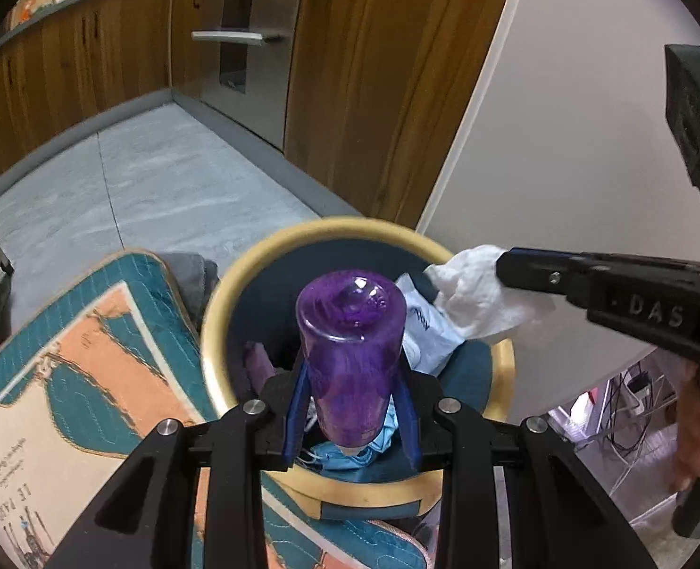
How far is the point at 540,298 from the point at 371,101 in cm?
41.7

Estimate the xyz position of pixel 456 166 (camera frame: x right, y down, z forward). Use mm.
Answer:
(108, -119, 262)

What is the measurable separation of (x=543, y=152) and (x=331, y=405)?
0.828 ft

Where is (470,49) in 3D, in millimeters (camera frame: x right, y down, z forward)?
(153, -299, 254)

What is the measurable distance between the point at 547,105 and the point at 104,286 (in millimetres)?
447

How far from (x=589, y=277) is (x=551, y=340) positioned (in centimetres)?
23.7

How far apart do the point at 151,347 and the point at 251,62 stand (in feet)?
2.34

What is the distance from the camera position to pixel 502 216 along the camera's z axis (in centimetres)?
25.4

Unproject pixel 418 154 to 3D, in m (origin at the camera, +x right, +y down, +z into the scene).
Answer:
(0.105, -0.200, 0.404)

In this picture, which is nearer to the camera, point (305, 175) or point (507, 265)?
point (507, 265)

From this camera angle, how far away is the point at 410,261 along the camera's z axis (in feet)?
1.01

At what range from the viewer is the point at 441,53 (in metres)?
0.28

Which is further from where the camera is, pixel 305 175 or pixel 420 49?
pixel 305 175

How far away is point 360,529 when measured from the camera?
16.2cm

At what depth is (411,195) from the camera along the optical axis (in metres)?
0.46

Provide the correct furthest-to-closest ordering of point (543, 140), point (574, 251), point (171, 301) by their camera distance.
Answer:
point (171, 301), point (574, 251), point (543, 140)

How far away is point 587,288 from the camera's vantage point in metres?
0.09

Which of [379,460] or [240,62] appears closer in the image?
[379,460]

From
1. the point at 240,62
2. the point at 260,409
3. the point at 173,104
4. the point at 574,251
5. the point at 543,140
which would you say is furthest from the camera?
the point at 173,104

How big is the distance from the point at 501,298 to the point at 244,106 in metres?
0.82

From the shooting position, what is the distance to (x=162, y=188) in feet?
2.22

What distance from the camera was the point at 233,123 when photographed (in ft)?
2.49

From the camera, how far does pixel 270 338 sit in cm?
31.4
